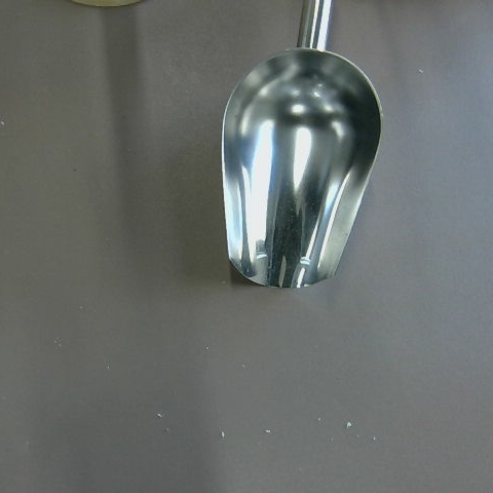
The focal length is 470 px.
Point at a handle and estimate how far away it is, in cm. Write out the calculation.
Position in the image: (315, 20)
Endpoints: (301, 22), (329, 26)
Span in pixels = √((329 - 301)² + (26 - 22)²) = 28 px
Real span ≈ 1.7 cm
Distance from the camera = focal length × real span / span in pixels = 470 × 1.7 / 28 = 28.5 cm
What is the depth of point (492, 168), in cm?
32.2
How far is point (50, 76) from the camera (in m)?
0.347
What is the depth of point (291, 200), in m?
0.305
